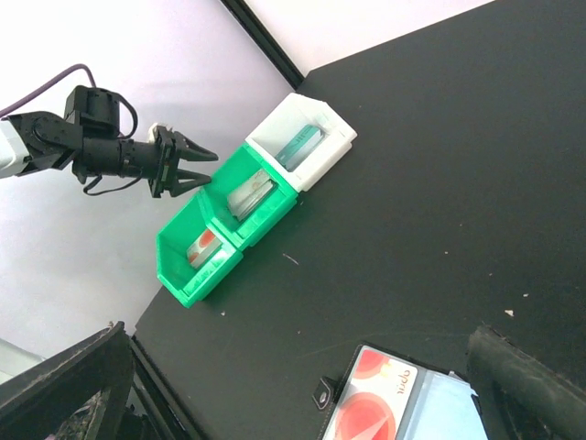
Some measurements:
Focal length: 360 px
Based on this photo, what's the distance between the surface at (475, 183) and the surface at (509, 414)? ~0.322 metres.
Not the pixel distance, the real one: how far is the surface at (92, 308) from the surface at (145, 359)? ~0.190 metres.
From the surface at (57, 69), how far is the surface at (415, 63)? ~0.618 metres.
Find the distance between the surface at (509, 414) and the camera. ~0.080 metres.
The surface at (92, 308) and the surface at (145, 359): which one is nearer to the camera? The surface at (145, 359).
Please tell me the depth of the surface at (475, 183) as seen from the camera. ~0.359 metres.
